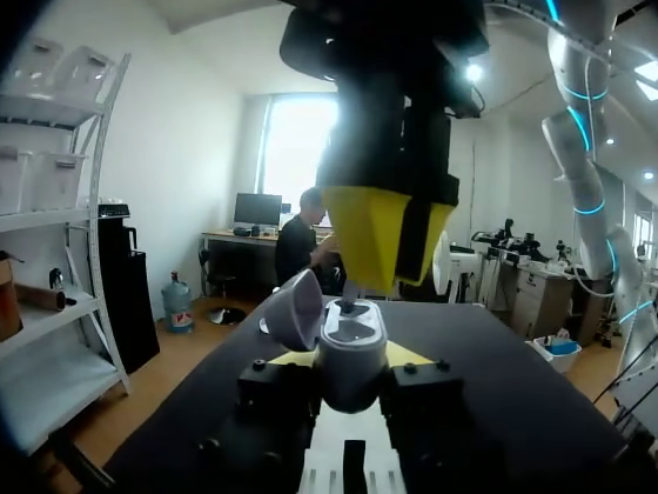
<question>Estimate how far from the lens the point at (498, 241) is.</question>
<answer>1.96 m</answer>
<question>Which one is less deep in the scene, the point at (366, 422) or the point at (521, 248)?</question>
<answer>the point at (366, 422)</answer>
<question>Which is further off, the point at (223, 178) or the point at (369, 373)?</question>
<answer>the point at (223, 178)</answer>
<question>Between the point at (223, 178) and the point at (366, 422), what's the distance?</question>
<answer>2.92 m</answer>
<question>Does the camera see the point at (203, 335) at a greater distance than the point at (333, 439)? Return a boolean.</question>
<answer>true</answer>
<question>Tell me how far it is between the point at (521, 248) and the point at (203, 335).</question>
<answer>2.71 m</answer>
